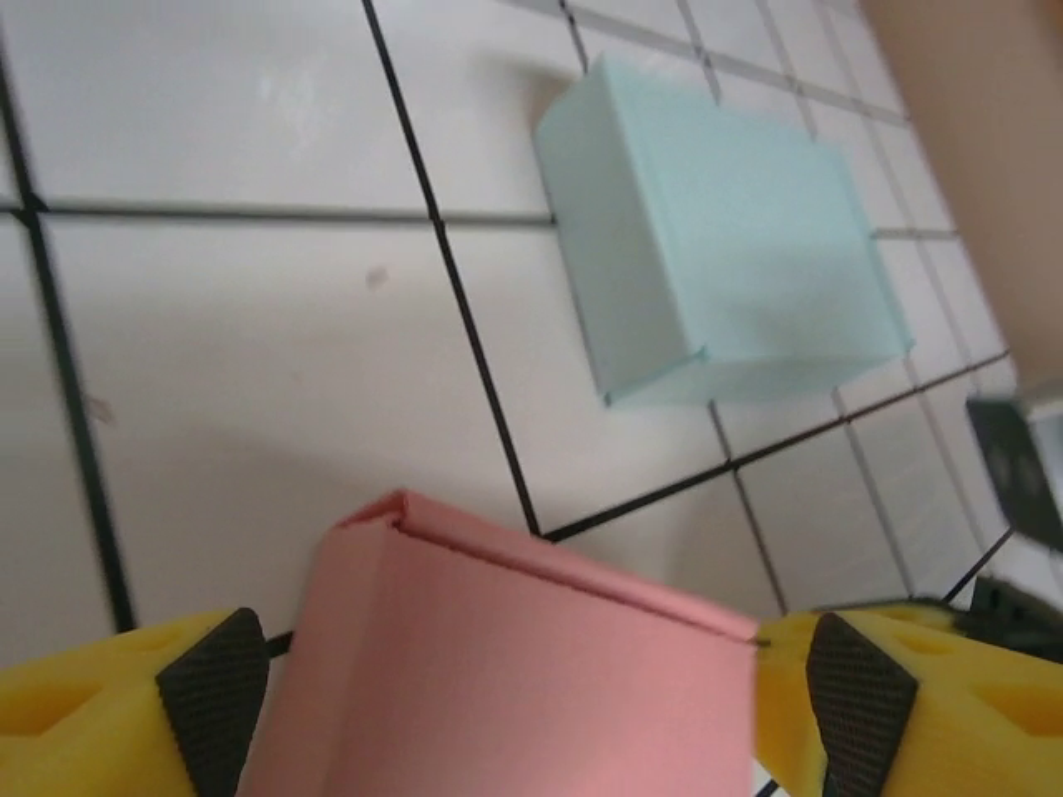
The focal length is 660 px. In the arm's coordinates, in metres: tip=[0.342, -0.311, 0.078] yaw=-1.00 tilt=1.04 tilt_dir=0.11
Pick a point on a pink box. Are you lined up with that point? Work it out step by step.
Pink box: at (470, 660)
Where the gripper would land if lowered straight down: (454, 648)
Error right in the picture: about 0.004 m
Error up in the picture: about -0.001 m
Picture right, in the arm's axes = (cos(yaw), sin(yaw)) = (cos(-1.00), sin(-1.00)) = (0.540, -0.841)
Picture up, in the arm's axes = (-sin(yaw), cos(yaw)) = (0.841, 0.540)
Move = error right * picture right + error up * picture up = 0.004 * (0.540, -0.841) + (-0.001) * (0.841, 0.540) = (0.001, -0.004) m
Target = tip + move = (0.342, -0.311) + (0.001, -0.004) = (0.343, -0.315) m
Distance to move = sqrt(0.001^2 + (-0.004)^2) = 0.004 m
Lined up (within 0.02 m)? 0.004 < 0.02, so yes
